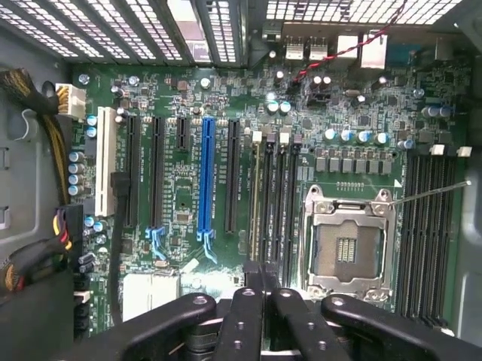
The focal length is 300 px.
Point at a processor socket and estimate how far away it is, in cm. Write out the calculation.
Pixel: (347, 238)
Edge pixels: (300, 241), (393, 246)
Span in the image = sqrt((393 - 300)^2 + (246 - 241)^2) = 93 px
Real span ≈ 7.7 cm
Depth = focal length * real span / span in the image = 300 * 7.7 / 93 = 24.8 cm
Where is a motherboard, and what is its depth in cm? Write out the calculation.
Pixel: (254, 165)
Edge pixels: (72, 199), (459, 194)
Span in the image = sqrt((459 - 72)^2 + (199 - 194)^2) = 387 px
Real span ≈ 32.1 cm
Depth = focal length * real span / span in the image = 300 * 32.1 / 387 = 24.9 cm
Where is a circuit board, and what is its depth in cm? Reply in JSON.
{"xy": [171, 99], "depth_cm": 24.4}
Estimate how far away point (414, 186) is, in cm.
23.9
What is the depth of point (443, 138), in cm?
23.3
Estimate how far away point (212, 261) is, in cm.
24.8
